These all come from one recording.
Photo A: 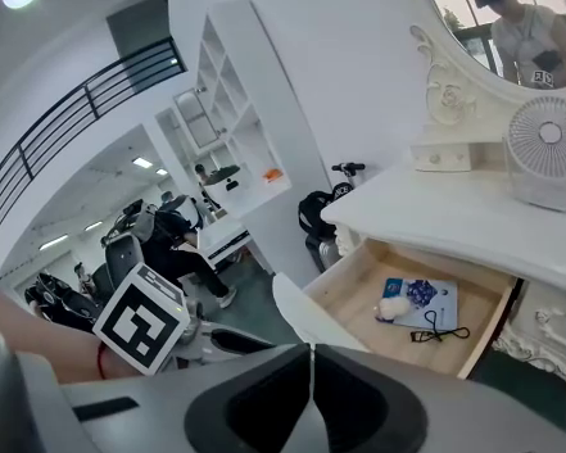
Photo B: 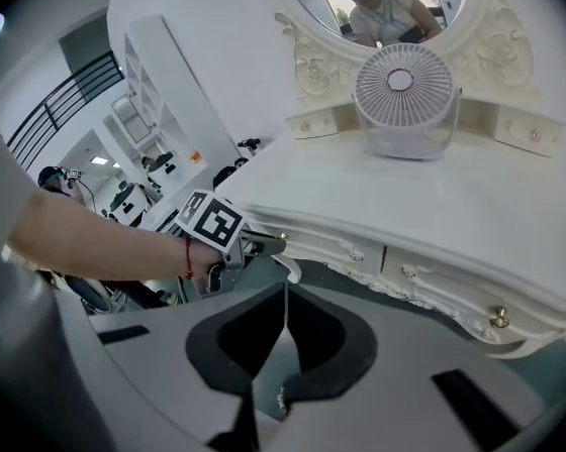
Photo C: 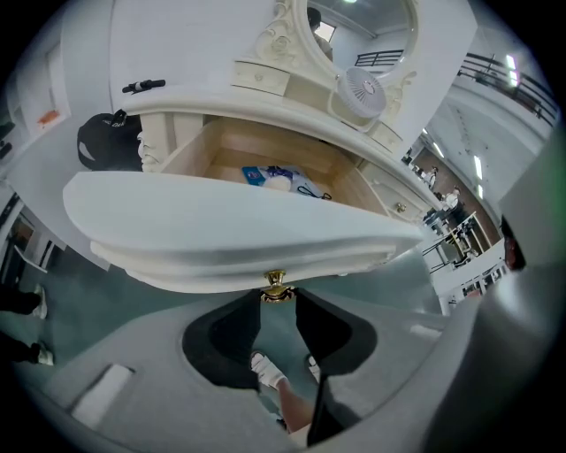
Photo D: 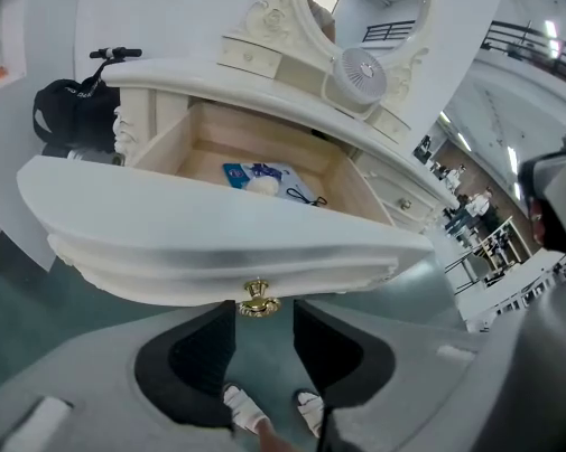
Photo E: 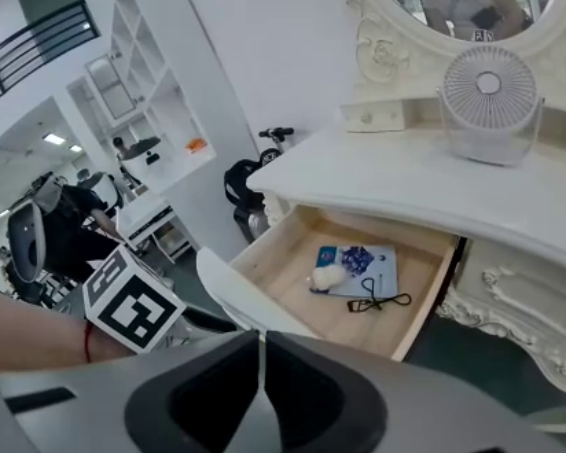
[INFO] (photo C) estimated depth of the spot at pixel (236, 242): 3 inches
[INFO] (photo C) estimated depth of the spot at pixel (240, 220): 3 inches
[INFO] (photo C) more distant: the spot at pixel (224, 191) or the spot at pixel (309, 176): the spot at pixel (309, 176)
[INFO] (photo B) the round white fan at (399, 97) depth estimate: 5 inches
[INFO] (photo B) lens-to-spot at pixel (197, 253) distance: 8 inches
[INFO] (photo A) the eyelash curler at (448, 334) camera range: 8 inches
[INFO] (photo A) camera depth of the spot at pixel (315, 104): 37 inches
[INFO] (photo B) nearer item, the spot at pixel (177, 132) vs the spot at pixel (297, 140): the spot at pixel (297, 140)
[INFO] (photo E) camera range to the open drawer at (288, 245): 18 inches
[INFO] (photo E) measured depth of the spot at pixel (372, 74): 19 inches
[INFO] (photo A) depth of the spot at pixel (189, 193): 131 inches
